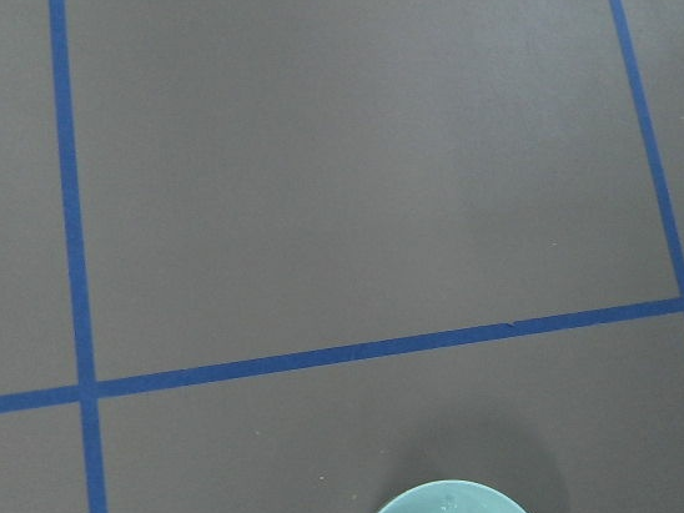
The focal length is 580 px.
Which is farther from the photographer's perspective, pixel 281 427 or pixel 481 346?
pixel 481 346

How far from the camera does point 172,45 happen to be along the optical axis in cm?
39.9

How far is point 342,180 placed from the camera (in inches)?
15.52

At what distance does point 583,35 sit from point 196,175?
304mm

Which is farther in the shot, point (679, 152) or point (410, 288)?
point (679, 152)

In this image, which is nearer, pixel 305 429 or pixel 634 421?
pixel 305 429

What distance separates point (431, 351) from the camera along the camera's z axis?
0.379 metres

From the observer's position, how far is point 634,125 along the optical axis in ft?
1.397

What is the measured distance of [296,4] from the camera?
414 mm

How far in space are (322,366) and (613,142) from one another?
267 mm

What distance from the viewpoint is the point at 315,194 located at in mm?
390

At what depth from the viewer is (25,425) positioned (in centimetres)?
34.4

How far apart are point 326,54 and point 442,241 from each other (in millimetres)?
154

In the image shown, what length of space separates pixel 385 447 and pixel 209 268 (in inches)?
6.29

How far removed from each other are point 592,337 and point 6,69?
42.7 centimetres

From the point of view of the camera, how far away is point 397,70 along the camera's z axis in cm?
41.4

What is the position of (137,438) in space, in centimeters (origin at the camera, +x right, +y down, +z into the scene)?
(-12.3, 11.0, 34.9)

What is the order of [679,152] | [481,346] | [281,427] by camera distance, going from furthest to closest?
[679,152] > [481,346] > [281,427]

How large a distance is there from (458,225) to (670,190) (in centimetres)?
16.5

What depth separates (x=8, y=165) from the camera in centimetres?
37.2

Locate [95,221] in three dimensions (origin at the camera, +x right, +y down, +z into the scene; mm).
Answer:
(-156, -22, 371)

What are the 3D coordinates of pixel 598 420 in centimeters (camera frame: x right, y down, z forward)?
(17.2, 11.0, 38.2)

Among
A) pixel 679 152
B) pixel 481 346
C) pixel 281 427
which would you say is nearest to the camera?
pixel 281 427
